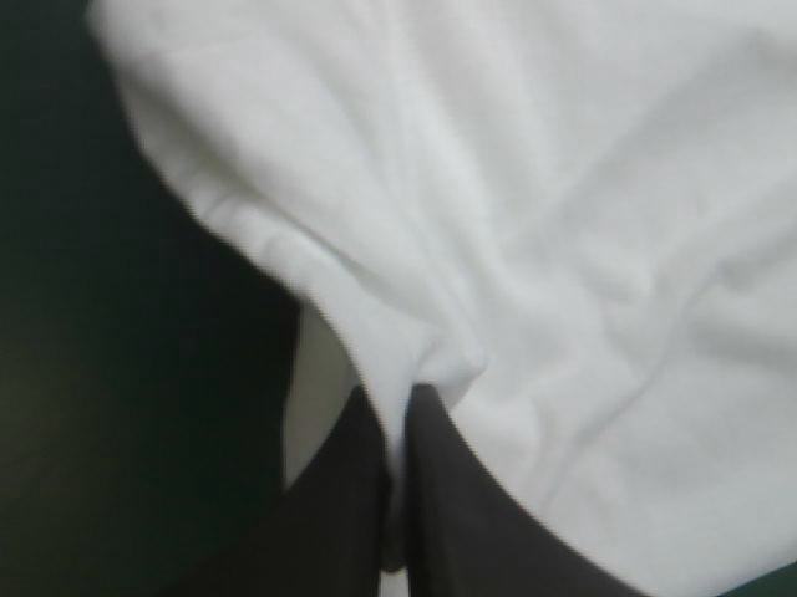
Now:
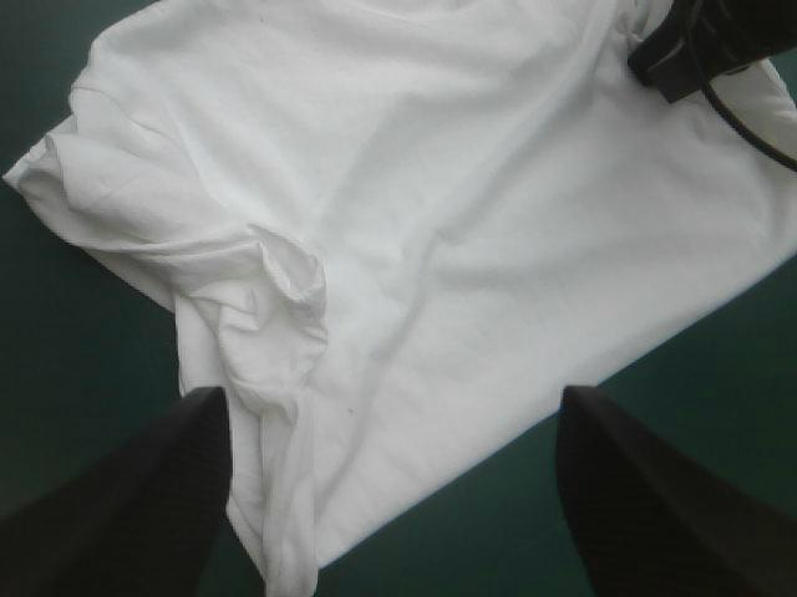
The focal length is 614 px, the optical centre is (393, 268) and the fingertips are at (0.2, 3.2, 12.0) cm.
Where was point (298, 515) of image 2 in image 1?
out of view
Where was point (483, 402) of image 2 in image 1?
[703, 530]
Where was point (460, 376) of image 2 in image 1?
[681, 486]
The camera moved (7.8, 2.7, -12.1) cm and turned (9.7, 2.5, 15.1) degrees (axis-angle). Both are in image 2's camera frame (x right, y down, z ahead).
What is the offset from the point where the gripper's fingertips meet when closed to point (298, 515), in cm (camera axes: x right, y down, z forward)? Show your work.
Match in image 1: out of view, so can't triangulate
Depth by eye ≈ 28.4 cm
Right of the camera = (x - centre x) × depth / focal length = (298 - 393) × 28.4 / 614 = -4.4 cm
Down from the camera = (y - centre y) × depth / focal length = (515 - 268) × 28.4 / 614 = 11.4 cm
Offset = (right, down, depth) - fingertips = (-4.4, 11.4, 28.4) - (0.2, 3.2, 12.0) = (-4.6, 8.2, 16.4) cm
Between the fingers? no
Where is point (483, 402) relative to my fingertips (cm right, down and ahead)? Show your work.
Match in image 1: (703, 530)
Lens distortion: small
With the camera's turn undone = (703, 530) rotated by (-9.7, -2.5, -15.1) degrees = (767, 559)
Disparity in x = 767 - 483 = 284 px
Pixels from centre = 767 - 393 = 374 px
Depth = (focal length × move right - pixels from centre × move ahead) / disparity = (614 × 7.8 - 374 × (-12.1)) / 284 = (4789.2 - (-4525.4)) / 284 = 9314.6 / 284 = 32.8 cm
Right of the camera = (x - centre x) × depth / focal length = (483 - 393) × 32.8 / 614 = 4.8 cm
Down from the camera = (y - centre y) × depth / focal length = (402 - 268) × 32.8 / 614 = 7.2 cm
Offset = (right, down, depth) - fingertips = (4.8, 7.2, 32.8) - (0.2, 3.2, 12.0) = (4.6, 4.0, 20.8) cm
Between the fingers? no
